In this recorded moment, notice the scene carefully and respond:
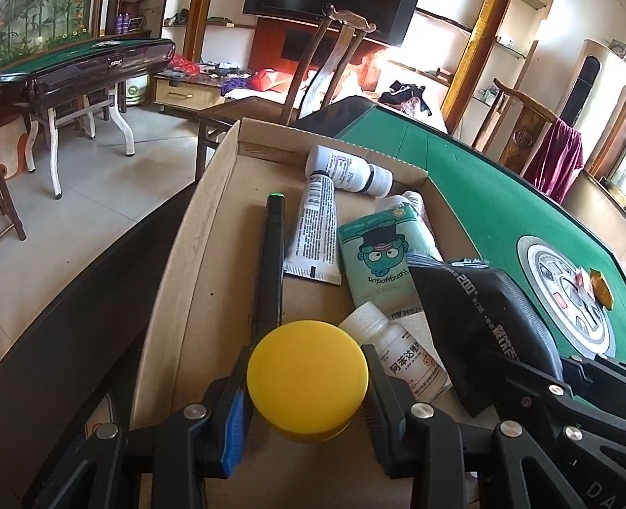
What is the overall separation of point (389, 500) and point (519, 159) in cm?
143.5

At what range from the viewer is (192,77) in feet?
6.516

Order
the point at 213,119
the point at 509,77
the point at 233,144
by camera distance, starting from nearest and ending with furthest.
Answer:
the point at 233,144, the point at 213,119, the point at 509,77

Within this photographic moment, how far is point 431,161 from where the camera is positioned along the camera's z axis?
0.463 metres

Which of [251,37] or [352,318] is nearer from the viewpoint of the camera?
[352,318]

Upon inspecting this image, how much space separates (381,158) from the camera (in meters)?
0.287

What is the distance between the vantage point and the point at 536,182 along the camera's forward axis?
3.447 feet

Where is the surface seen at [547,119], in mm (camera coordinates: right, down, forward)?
(1031, -616, 935)

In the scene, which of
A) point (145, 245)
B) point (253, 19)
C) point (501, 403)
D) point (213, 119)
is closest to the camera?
point (501, 403)

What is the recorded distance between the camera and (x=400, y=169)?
0.964 ft

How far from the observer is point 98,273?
0.519 ft

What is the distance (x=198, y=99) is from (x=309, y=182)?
230.9 cm

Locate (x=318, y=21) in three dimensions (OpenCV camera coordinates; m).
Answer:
(0.044, -1.685, 1.709)

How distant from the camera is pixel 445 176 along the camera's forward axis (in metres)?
0.431

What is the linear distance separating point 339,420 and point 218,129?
119.5 cm

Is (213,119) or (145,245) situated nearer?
(145,245)

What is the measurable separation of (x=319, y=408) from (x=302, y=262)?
0.113m

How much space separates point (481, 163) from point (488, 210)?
271mm

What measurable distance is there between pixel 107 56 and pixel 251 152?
1341 millimetres

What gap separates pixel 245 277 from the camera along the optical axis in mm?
177

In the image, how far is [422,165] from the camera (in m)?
0.428

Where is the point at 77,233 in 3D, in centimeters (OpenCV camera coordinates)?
(-107.5, -11.6, 108.0)

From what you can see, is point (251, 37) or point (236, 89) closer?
point (236, 89)
